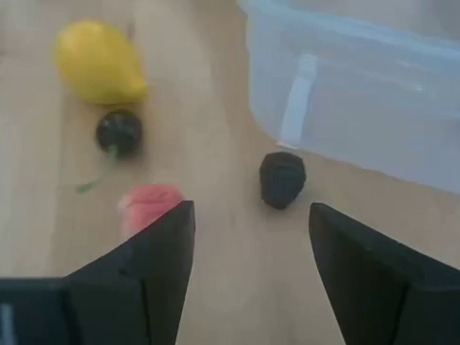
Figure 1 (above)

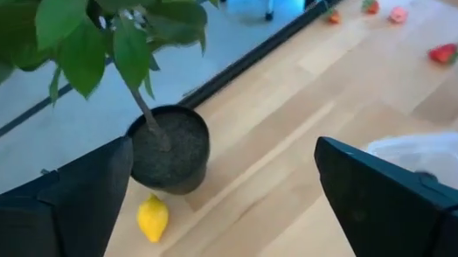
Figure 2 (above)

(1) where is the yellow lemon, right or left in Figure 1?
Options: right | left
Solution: left
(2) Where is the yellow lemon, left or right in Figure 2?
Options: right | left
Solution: left
